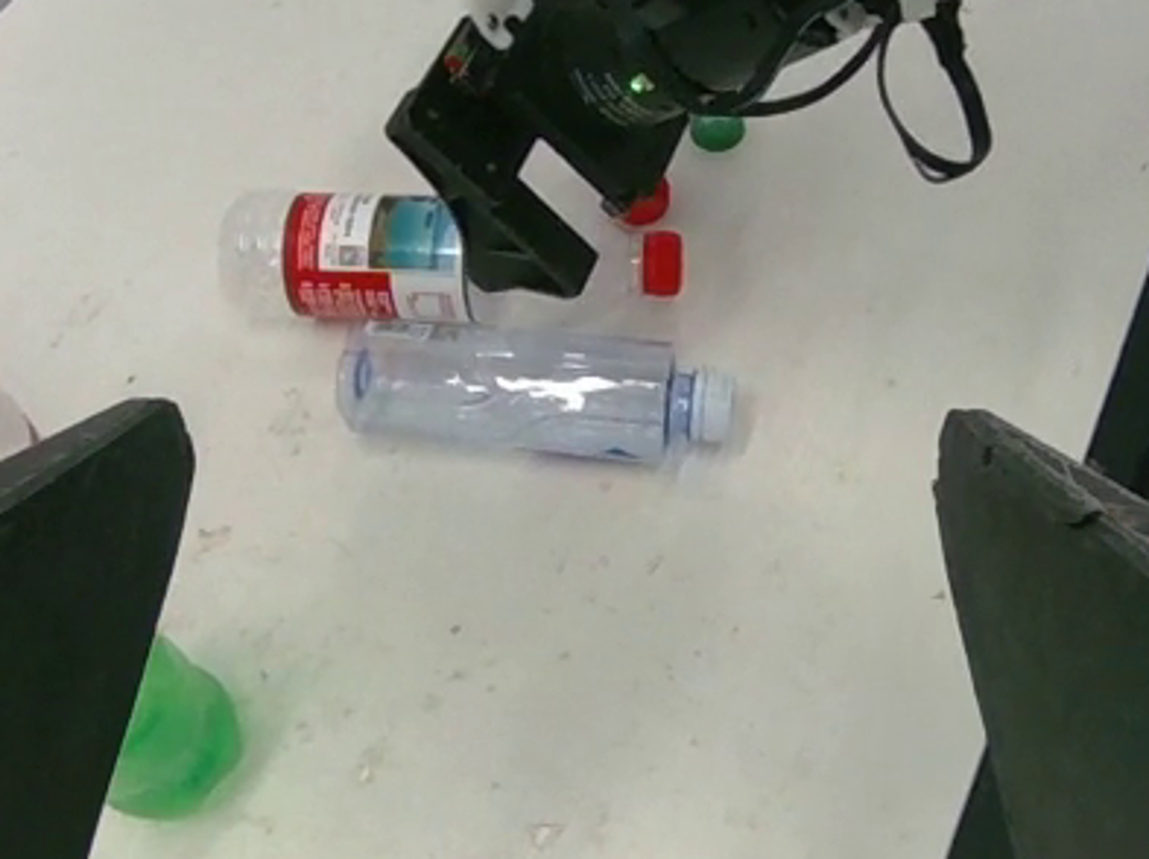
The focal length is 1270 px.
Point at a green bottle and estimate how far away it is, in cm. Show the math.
Position in the image: (182, 746)
Edges: (161, 817), (204, 671)
Size in pixels = √((204 − 161)² + (817 − 671)²) = 152 px
Actual size ≈ 6.0 cm
Distance from the camera = focal length × actual size / size in pixels = 1270 × 6.0 / 152 = 50.1 cm
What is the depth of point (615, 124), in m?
0.474
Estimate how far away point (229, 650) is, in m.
0.562
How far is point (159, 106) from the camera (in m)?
0.750
